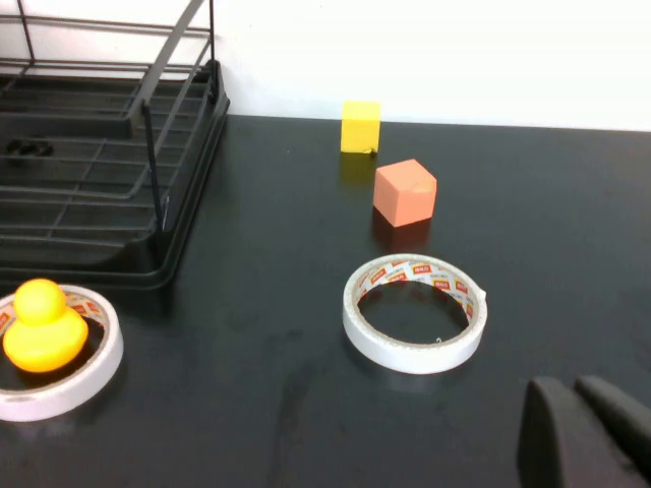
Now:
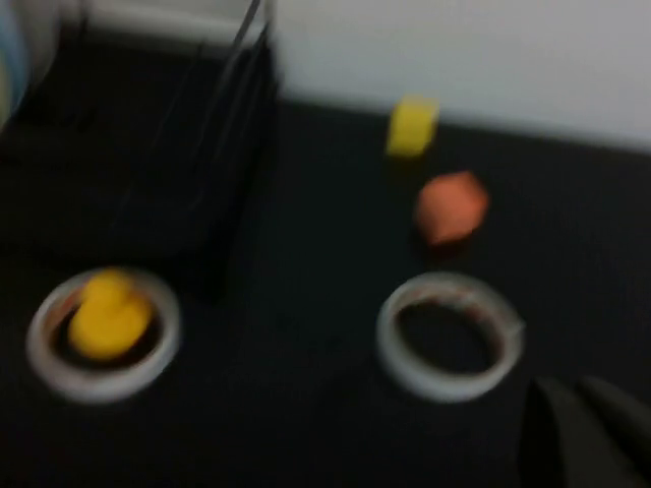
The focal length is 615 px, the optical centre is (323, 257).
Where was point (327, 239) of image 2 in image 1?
[280, 239]
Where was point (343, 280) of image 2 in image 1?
[301, 272]
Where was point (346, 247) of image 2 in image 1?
[301, 244]
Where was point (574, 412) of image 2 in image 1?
on the gripper
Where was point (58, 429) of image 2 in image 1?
out of view
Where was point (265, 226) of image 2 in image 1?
[215, 233]
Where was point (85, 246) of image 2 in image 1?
[19, 265]
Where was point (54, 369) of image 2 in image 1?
out of view
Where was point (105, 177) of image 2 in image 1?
[41, 203]
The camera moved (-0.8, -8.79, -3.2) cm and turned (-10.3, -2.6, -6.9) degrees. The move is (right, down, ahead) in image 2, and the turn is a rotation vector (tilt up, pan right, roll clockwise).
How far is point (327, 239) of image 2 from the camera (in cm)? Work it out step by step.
Same point in image 1: (280, 239)
Lens distortion: small
With the camera's turn undone = (280, 239) rotated by (10.3, 2.6, 6.9) degrees = (317, 123)
Shift in y = 123 − 239 = -116 px
Pixels from centre = 123 − 257 = -134 px
Depth = (focal length × move down − pixels from centre × move ahead) ÷ shift = (615 × (-8.79) − (-134) × (-3.2)) ÷ (-116) = (-5405.85 − 428.8) ÷ (-116) = -5834.65 ÷ (-116) = 50.3 cm
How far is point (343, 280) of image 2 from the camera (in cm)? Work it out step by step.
Same point in image 1: (301, 272)
Lens distortion: small
With the camera's turn undone = (301, 272) rotated by (10.3, 2.6, 6.9) degrees = (334, 160)
Shift in y = 160 − 280 = -120 px
Pixels from centre = 160 − 257 = -97 px
Depth = (focal length × move down − pixels from centre × move ahead) ÷ shift = (615 × (-8.79) − (-97) × (-3.2)) ÷ (-120) = (-5405.85 − 310.4) ÷ (-120) = -5716.25 ÷ (-120) = 47.6 cm
